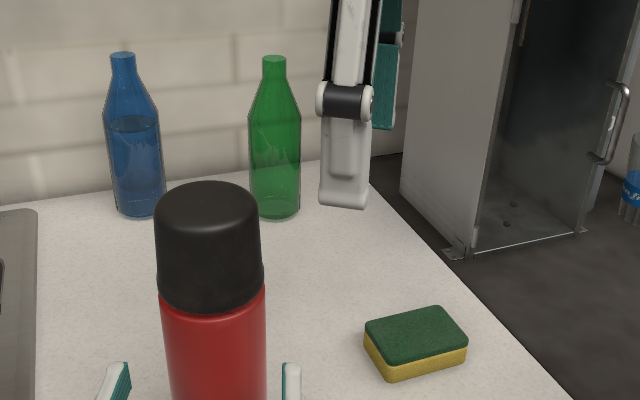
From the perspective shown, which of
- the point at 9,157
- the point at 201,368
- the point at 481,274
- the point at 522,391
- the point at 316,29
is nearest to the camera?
the point at 201,368

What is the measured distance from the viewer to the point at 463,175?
2.640 ft

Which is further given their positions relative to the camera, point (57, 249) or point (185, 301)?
point (57, 249)

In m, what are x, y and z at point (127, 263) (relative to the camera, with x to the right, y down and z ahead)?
(-0.247, 0.081, 0.786)

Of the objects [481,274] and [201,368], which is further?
[481,274]

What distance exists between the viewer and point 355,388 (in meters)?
0.615

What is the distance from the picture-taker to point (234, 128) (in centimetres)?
97.9

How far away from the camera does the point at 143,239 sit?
835 millimetres

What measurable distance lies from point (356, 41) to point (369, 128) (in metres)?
0.043

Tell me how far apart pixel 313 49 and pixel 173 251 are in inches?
25.21

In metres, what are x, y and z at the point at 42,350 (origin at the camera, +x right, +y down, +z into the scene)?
(-0.293, 0.159, 0.649)

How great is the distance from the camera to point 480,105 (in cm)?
74.6

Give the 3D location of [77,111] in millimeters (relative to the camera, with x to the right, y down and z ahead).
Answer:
(-347, -126, 878)

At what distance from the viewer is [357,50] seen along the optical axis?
0.926ft

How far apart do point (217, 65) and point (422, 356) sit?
1.757 feet

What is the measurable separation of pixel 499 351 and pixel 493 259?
0.192 meters

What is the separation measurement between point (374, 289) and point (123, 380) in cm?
40.1

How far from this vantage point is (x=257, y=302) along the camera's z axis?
0.429m

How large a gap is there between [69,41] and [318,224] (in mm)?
422

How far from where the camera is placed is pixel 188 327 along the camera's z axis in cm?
41.3

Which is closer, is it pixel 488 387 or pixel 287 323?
pixel 488 387

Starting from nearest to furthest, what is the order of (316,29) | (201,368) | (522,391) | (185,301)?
(185,301) < (201,368) < (522,391) < (316,29)

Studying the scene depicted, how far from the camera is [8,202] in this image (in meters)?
0.904
